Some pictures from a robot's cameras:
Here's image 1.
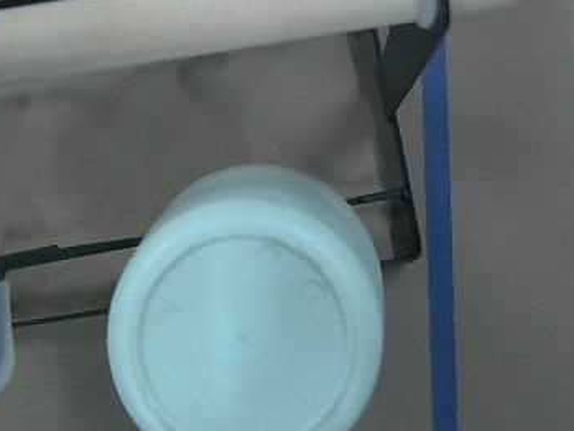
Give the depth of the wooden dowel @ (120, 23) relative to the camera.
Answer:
137 mm
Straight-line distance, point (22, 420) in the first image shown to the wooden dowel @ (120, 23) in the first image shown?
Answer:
236 mm
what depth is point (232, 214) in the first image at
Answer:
158 mm
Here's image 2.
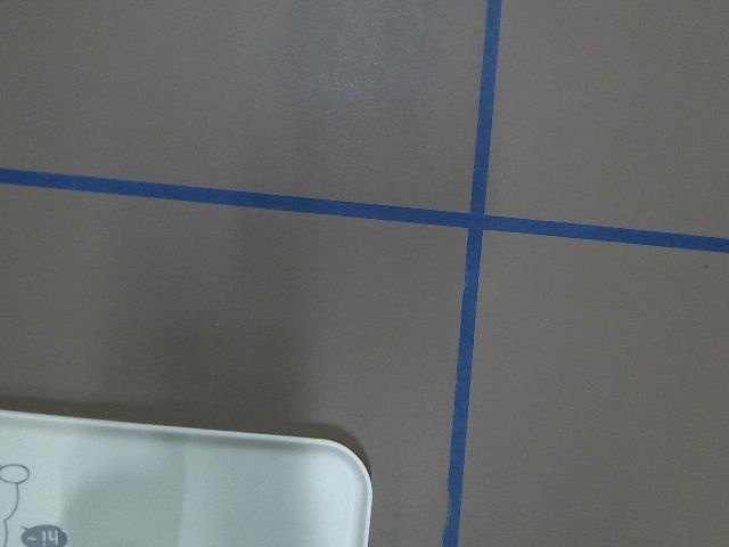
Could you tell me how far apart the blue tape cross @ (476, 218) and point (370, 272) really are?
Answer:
81 mm
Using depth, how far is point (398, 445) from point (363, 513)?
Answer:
49 mm
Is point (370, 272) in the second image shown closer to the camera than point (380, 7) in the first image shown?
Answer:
no
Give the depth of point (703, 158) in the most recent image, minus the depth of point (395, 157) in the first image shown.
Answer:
58 mm
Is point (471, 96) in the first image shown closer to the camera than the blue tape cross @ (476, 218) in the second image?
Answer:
yes
